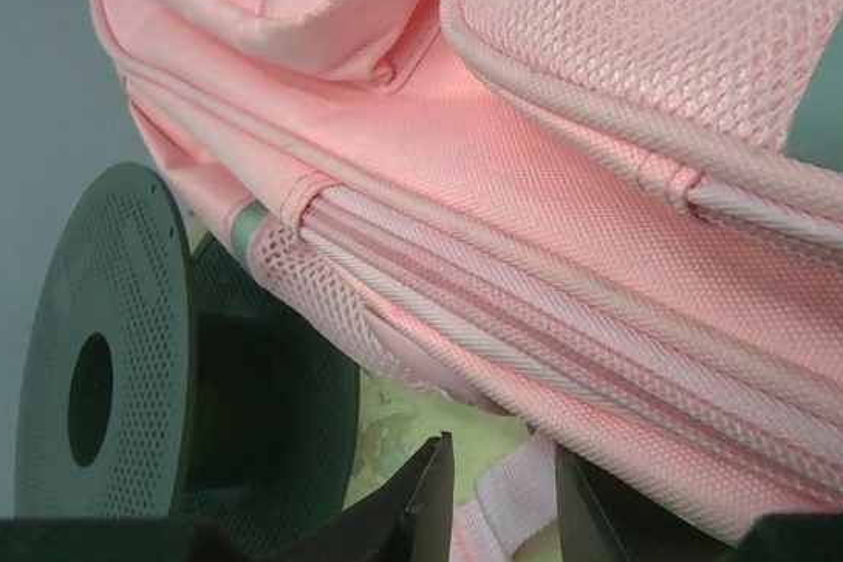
The approach-axis offset between the TCP and the pink strap is 1.7cm.
The Euclidean distance from the gripper fingertips to the bag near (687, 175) is 8.6cm.
The off-center distance of the pink strap from the gripper centerline is 0.1cm to the right.
